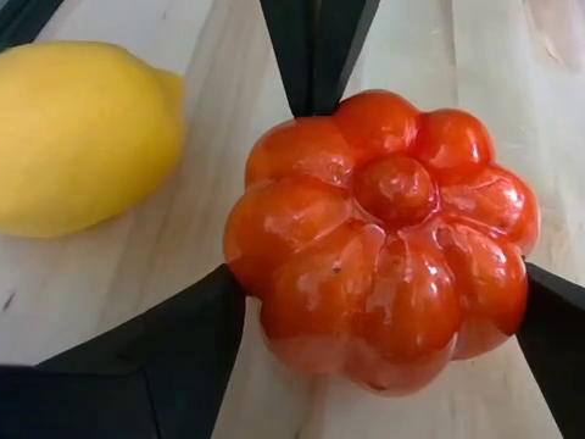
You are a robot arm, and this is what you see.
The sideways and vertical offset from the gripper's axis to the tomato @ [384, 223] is 3 mm to the left and 25 mm up.
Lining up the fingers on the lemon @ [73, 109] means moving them 78 mm to the left and 46 mm up.
